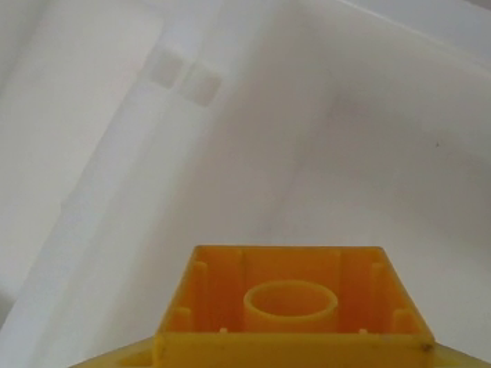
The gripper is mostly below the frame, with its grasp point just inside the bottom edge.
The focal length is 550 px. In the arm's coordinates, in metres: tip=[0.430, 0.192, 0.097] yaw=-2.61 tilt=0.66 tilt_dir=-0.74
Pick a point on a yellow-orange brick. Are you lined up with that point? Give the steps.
Yellow-orange brick: pixel (289, 342)
Where the gripper would land if it went straight down: (287, 363)
Gap right in the image ≈ 0.008 m
Gap up in the image ≈ 0.009 m
Image right, in the arm's axes = (cos(yaw), sin(yaw)) = (cos(-2.61), sin(-2.61)) = (-0.862, -0.507)
Image up, in the arm's axes = (-sin(yaw), cos(yaw)) = (0.507, -0.862)
Move = gap right × image right + gap up × image up = 0.008 × (-0.862, -0.507) + 0.009 × (0.507, -0.862) = (-0.002, -0.012) m
Target = tip + move = (0.430, 0.192) + (-0.002, -0.012) = (0.428, 0.180) m
Length of the move = √((-0.002)² + (-0.012)²) = 0.012 m
Lined up (within 0.02 m)? 0.012 < 0.02, so yes
